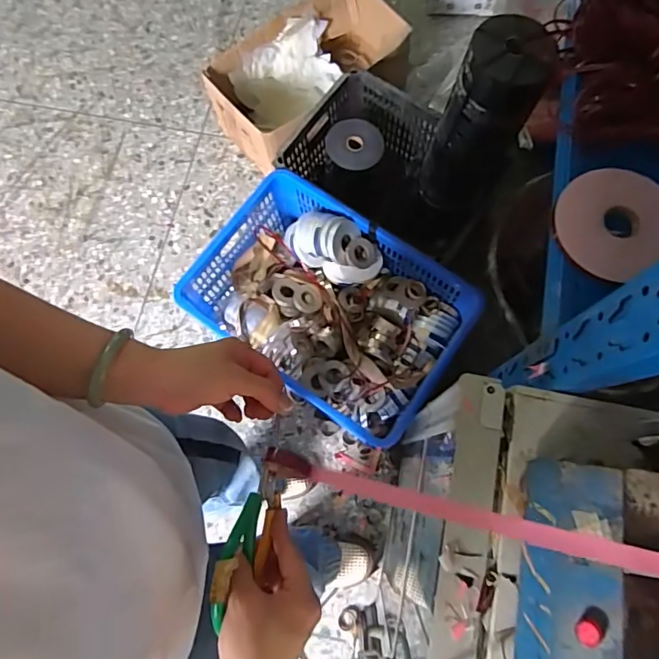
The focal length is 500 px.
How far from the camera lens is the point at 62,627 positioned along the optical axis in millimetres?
235

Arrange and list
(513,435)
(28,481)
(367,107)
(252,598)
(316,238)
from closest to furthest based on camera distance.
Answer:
(28,481), (252,598), (513,435), (316,238), (367,107)

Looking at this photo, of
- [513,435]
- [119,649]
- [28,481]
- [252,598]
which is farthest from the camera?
[513,435]

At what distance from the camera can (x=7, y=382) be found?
26.1 cm

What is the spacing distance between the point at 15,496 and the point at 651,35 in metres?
0.75

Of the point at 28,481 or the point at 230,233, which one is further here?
the point at 230,233

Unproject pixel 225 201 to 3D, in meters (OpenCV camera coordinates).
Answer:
(-0.316, -0.395, 1.533)

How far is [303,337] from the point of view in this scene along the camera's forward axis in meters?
1.24

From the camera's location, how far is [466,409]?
21.51 inches

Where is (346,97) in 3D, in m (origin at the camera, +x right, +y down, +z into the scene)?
(0.047, -0.618, 1.297)

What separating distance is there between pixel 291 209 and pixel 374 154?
263mm

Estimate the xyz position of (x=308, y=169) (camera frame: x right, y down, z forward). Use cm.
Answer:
(-5.5, -44.5, 136.6)

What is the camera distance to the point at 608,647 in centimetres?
36.8

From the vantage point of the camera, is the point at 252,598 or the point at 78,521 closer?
the point at 78,521

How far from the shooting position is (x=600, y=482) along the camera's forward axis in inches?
15.72

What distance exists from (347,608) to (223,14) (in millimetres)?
1912

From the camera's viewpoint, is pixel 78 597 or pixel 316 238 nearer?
pixel 78 597

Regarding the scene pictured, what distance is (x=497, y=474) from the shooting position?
52.8 centimetres

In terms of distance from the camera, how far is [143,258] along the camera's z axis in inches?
59.06

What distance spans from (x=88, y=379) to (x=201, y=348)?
9.0 cm

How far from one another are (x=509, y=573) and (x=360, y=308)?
831 mm

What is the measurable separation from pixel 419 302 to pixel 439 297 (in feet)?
0.17

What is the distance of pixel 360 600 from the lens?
124.9 centimetres
